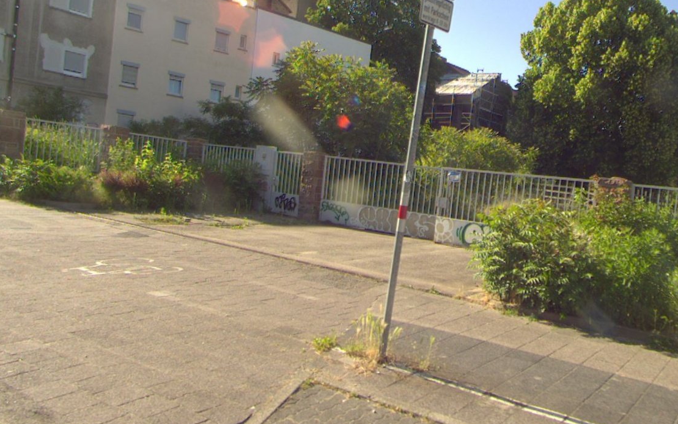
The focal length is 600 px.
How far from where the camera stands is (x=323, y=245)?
438 inches

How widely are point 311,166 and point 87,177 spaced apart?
4.85 m

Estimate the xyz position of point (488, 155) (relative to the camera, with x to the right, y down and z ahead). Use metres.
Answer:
(8.80, -3.18, 34.52)

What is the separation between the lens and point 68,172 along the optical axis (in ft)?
44.3

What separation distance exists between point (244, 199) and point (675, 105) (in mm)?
37596

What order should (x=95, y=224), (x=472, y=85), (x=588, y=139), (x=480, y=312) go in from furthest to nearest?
(x=472, y=85)
(x=588, y=139)
(x=95, y=224)
(x=480, y=312)

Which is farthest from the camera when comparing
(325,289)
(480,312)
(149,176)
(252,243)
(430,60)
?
(149,176)

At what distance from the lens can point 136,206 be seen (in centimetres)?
1415

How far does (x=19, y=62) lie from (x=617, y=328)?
38898mm

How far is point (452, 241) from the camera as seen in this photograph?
1266cm

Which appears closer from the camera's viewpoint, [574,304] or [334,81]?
[574,304]

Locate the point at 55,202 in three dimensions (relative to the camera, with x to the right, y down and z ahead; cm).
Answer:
(-570, -20, 1317)

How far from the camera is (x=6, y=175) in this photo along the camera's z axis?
1422 centimetres

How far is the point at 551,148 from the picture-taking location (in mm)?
46731

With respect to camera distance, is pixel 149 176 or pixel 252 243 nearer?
pixel 252 243

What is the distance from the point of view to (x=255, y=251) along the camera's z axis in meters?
9.67

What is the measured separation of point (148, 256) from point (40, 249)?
53.0 inches

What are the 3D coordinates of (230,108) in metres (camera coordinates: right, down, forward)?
(-6.88, -6.43, 40.08)

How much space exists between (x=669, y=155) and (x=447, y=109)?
29.6 meters

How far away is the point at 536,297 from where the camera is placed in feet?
22.2

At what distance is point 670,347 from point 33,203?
12.4m

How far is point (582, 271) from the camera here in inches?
249

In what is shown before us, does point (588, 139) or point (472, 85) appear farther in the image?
point (472, 85)
